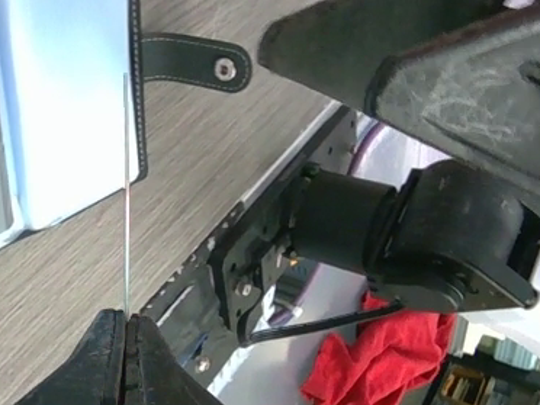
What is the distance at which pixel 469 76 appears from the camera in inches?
5.85

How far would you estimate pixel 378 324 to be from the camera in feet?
2.254

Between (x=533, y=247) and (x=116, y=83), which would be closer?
(x=116, y=83)

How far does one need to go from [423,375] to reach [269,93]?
0.542 meters

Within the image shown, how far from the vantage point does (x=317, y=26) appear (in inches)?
7.83

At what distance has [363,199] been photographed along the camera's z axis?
420 mm

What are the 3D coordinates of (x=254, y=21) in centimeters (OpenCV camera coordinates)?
(-1.0, -9.9, 35.6)

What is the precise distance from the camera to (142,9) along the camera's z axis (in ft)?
0.879

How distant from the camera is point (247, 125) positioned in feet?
1.246

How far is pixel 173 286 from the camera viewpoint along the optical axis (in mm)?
345

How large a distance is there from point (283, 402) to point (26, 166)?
40.5 cm

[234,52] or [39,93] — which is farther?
[234,52]

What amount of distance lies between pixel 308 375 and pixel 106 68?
42.6cm

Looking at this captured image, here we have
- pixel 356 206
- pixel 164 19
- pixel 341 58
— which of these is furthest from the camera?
pixel 356 206

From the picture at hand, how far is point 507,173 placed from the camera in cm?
16.2

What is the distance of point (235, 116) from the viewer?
0.363 meters

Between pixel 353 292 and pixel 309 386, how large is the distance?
0.359 ft

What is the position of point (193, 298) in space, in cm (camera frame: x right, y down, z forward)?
(-4.5, 5.6, 36.7)

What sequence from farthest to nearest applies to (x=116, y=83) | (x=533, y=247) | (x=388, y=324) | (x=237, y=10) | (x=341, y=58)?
(x=388, y=324) → (x=533, y=247) → (x=237, y=10) → (x=116, y=83) → (x=341, y=58)

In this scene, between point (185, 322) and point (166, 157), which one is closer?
point (166, 157)

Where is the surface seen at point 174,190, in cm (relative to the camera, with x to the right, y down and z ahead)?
(-5.0, -0.6, 32.4)

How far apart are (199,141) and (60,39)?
5.07 inches

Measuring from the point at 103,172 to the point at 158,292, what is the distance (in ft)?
0.341
